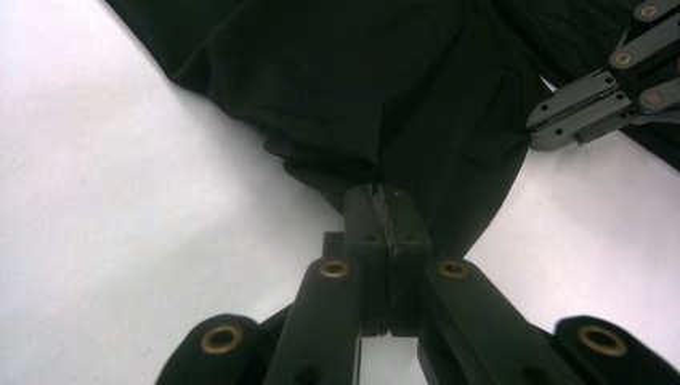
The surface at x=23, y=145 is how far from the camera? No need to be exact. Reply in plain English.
The surface at x=23, y=145 is at a depth of 0.12 meters.

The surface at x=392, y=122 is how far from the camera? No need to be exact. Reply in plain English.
The surface at x=392, y=122 is at a depth of 0.13 meters.

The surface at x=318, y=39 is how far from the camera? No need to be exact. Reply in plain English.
The surface at x=318, y=39 is at a depth of 0.11 meters.

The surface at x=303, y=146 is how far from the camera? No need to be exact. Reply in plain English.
The surface at x=303, y=146 is at a depth of 0.10 meters.

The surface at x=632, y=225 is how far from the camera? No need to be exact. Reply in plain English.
The surface at x=632, y=225 is at a depth of 0.19 meters.

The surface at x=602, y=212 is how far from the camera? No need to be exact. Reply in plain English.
The surface at x=602, y=212 is at a depth of 0.19 meters.

